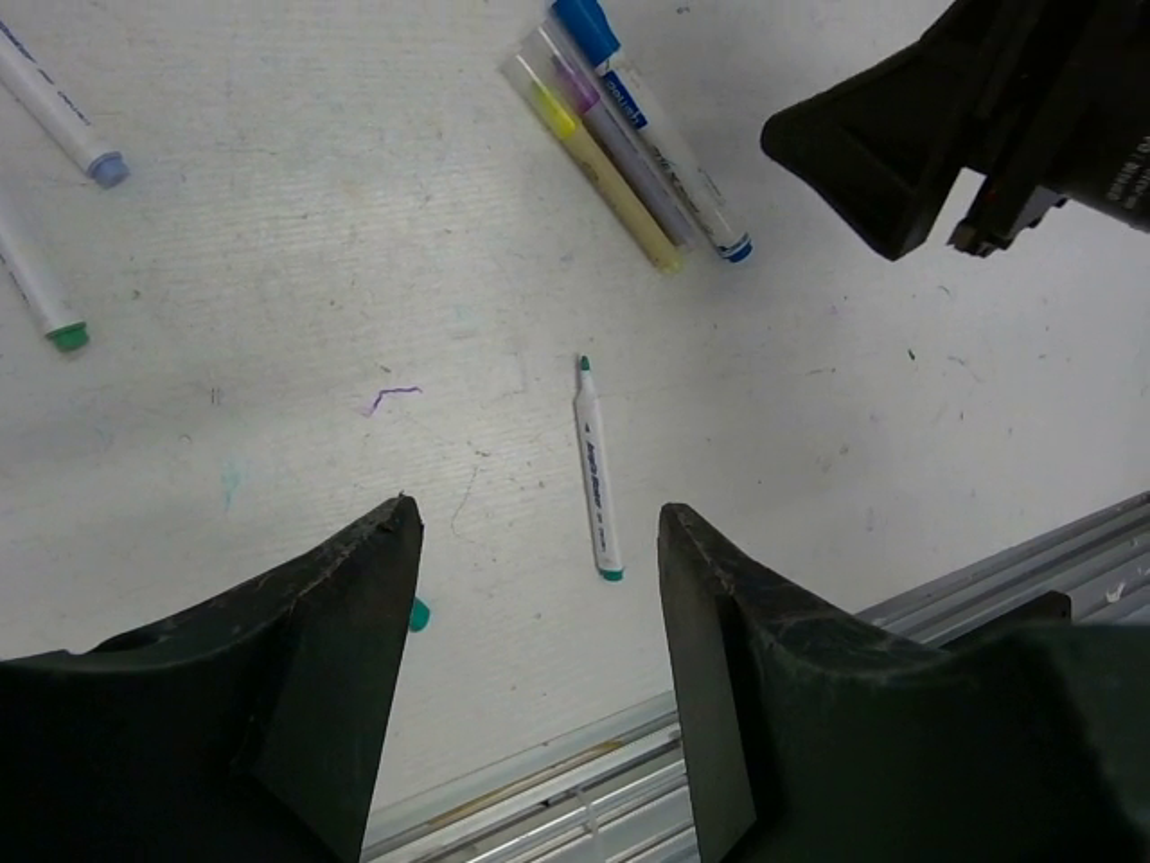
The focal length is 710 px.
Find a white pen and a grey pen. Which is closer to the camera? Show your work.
White pen: at (593, 453), depth ≈ 33.6 cm
Grey pen: at (577, 85), depth ≈ 30.4 cm
Comparison: 30.4 < 33.6
Answer: grey pen
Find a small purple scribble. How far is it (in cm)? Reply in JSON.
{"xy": [398, 391], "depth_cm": 30.1}
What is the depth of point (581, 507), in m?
0.346
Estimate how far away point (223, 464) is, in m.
0.278
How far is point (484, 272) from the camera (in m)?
0.308
